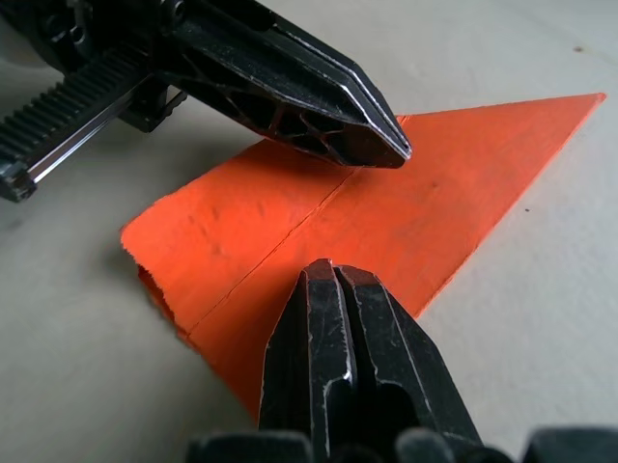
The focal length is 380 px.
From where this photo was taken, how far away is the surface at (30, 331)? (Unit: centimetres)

10.0 cm.

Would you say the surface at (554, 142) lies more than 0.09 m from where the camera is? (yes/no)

Yes.

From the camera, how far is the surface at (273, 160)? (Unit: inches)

4.9 in.

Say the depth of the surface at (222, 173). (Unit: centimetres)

11.7 cm.

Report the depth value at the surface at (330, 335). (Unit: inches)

2.6 in.

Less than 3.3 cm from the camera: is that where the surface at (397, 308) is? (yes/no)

No.

